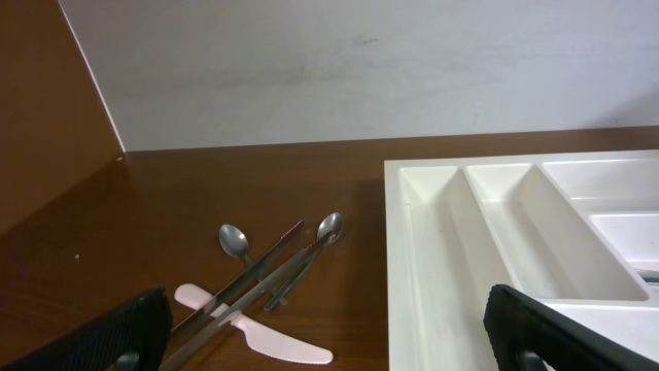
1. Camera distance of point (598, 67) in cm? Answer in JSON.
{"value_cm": 51.4}
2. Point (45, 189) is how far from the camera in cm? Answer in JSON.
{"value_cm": 53.6}
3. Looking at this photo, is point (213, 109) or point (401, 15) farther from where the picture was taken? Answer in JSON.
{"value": "point (213, 109)"}
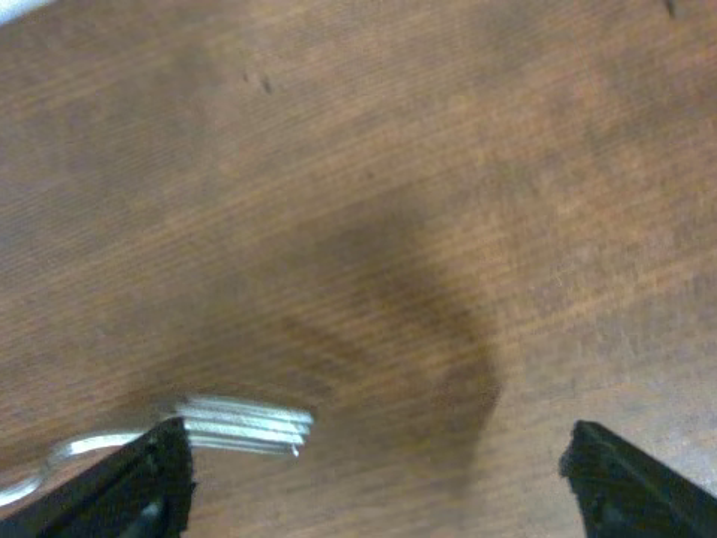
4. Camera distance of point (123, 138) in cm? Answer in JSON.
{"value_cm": 14.6}
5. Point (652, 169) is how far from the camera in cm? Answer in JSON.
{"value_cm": 11.8}
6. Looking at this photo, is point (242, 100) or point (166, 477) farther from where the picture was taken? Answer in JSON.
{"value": "point (242, 100)"}
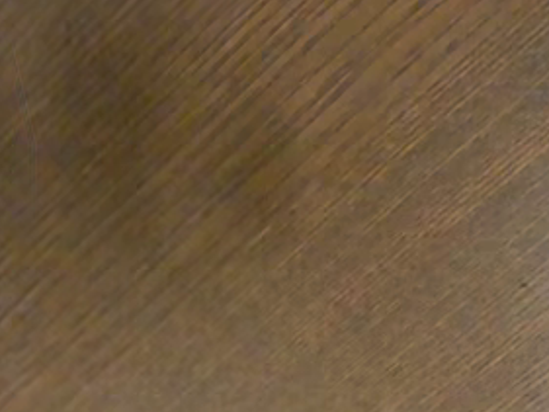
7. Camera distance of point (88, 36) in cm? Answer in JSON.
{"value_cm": 18.6}
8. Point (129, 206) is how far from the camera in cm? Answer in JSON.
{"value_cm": 19.1}
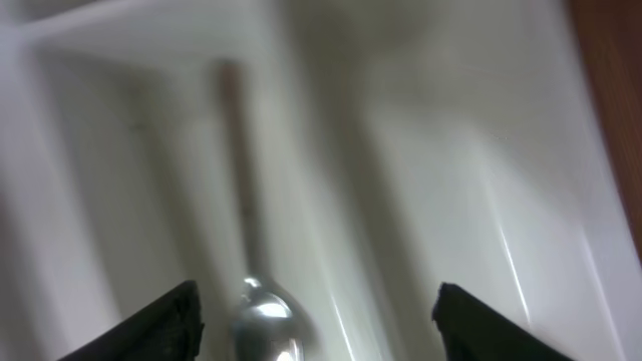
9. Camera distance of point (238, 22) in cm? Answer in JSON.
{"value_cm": 15.7}
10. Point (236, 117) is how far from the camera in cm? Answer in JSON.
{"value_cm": 18.4}
